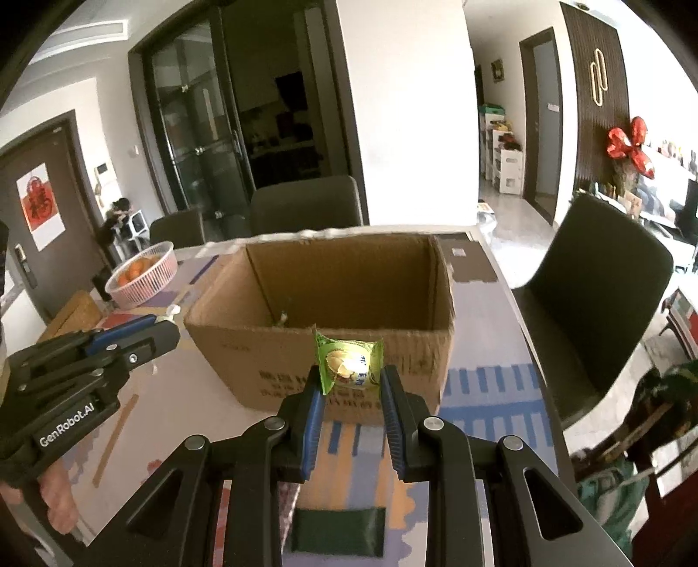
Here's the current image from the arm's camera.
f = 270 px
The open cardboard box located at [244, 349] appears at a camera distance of 210 millimetres.
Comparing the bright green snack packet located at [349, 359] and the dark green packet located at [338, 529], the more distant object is the dark green packet.
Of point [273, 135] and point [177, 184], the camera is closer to point [177, 184].
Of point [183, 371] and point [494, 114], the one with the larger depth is point [494, 114].
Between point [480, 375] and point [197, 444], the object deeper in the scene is point [480, 375].
